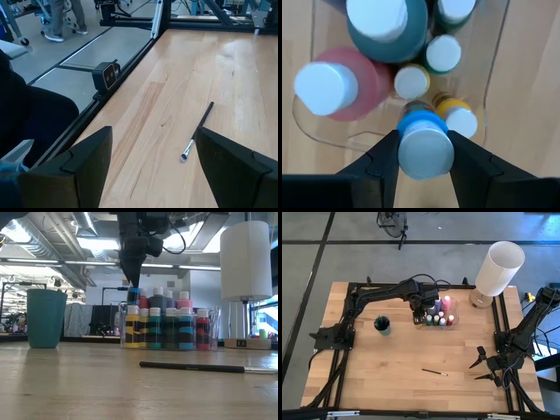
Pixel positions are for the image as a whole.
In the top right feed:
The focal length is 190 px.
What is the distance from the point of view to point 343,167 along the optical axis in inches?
11.02

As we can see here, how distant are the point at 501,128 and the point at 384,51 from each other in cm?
21.3

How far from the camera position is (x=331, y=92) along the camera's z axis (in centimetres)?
9.2

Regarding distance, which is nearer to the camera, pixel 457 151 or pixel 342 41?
pixel 457 151

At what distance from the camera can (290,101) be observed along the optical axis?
0.856 ft

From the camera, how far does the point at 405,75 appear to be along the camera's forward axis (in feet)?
0.50

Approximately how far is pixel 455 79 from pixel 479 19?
0.08m

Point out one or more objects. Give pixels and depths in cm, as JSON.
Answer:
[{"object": "yellow bottle", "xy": [458, 115], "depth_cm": 16.2}]

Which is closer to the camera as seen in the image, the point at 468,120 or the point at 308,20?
the point at 468,120

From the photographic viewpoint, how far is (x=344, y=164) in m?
0.28

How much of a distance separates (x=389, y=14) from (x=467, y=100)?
0.634 feet

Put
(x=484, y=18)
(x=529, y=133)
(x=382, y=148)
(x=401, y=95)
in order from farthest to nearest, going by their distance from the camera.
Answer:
(x=529, y=133), (x=484, y=18), (x=401, y=95), (x=382, y=148)

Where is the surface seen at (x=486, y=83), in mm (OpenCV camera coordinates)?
(86, -27, 256)

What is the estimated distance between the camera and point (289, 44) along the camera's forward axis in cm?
24.6

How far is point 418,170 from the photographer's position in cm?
8.9

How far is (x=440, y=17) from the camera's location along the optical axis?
15.7cm

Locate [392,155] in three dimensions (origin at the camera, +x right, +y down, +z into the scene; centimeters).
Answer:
(-1.2, 2.1, 7.5)

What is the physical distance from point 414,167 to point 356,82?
2.35 inches
